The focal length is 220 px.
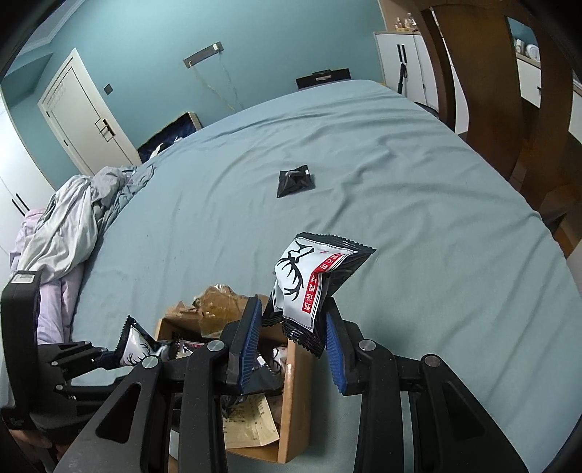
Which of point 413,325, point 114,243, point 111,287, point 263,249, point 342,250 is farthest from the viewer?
point 114,243

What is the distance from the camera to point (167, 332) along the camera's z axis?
0.773 feet

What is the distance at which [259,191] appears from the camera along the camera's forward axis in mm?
434

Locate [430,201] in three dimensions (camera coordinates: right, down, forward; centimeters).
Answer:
(21.2, -6.9, 29.0)

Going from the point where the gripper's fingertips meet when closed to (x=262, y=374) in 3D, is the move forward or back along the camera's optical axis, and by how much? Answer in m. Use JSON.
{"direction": "forward", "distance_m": 0.038}

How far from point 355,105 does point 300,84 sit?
1.159 meters

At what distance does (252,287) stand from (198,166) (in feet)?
1.647

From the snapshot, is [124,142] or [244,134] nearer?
[244,134]

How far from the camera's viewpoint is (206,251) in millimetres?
379

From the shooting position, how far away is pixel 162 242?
44.7cm

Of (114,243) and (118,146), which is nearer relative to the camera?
(114,243)

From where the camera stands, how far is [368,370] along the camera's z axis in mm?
66

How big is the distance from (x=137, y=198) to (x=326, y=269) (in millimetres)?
851

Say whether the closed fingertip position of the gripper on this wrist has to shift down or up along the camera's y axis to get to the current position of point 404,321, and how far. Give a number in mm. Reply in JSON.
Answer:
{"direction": "down", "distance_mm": 46}

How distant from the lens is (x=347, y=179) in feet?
1.206

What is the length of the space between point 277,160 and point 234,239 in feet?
0.737

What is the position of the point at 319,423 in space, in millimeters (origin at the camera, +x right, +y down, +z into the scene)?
(29, 184, 181)

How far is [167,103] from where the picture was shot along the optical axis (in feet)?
4.740

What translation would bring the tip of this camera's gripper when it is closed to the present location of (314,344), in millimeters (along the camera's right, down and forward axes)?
(12, 16, -17)

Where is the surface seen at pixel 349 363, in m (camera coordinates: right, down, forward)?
(0.020, 0.040, 0.069)

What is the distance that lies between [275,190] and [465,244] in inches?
13.20

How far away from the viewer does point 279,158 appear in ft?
1.599

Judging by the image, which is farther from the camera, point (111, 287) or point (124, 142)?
point (124, 142)

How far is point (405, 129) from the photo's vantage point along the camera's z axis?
0.420 m

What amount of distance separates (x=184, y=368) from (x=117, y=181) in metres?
1.007

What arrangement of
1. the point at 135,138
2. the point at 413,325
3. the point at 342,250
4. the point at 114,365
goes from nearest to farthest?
the point at 342,250 < the point at 114,365 < the point at 413,325 < the point at 135,138

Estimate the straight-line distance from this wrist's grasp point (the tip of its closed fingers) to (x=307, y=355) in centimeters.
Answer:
10.3
